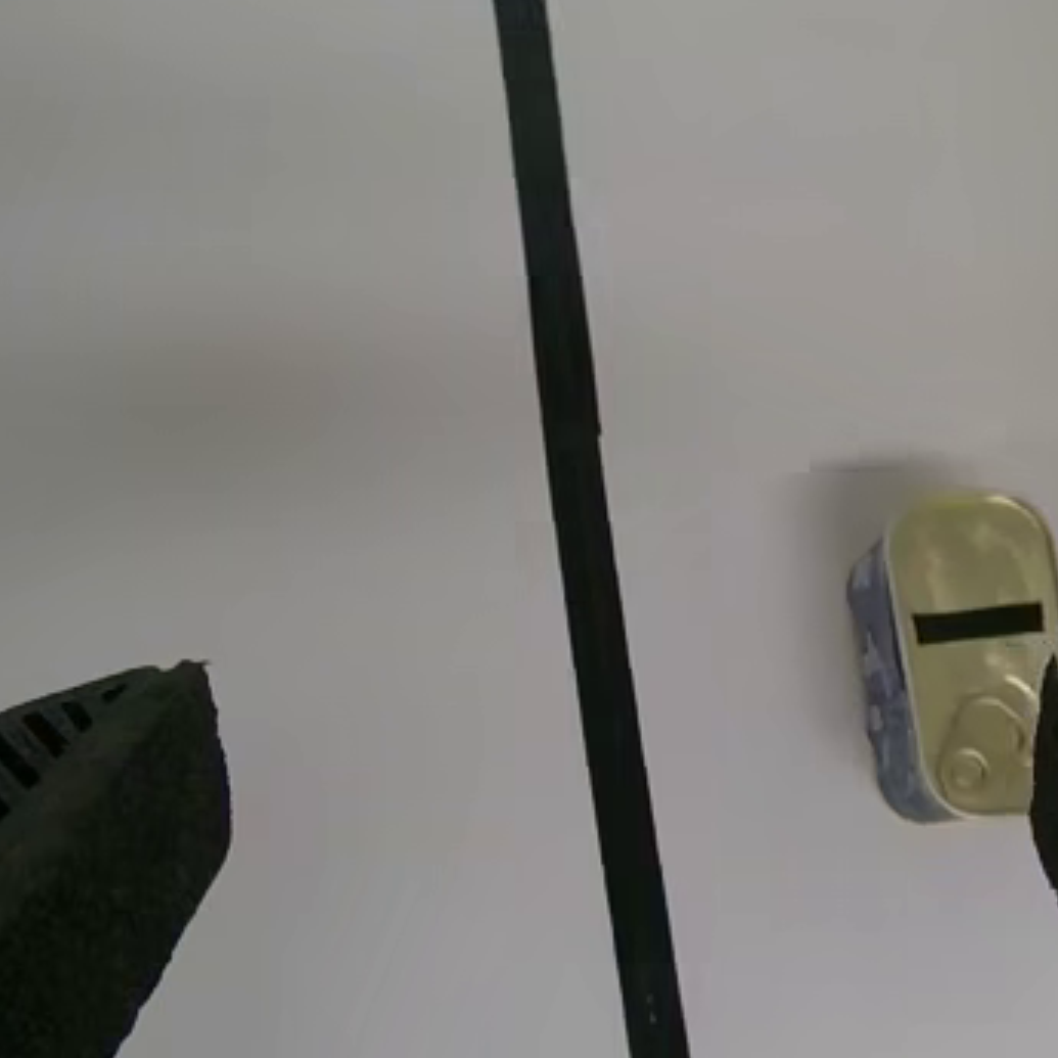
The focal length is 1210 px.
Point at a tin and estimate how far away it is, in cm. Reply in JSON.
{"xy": [973, 654], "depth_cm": 36.8}
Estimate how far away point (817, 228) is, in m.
0.447
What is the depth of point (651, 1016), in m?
0.366
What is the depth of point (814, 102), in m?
0.460
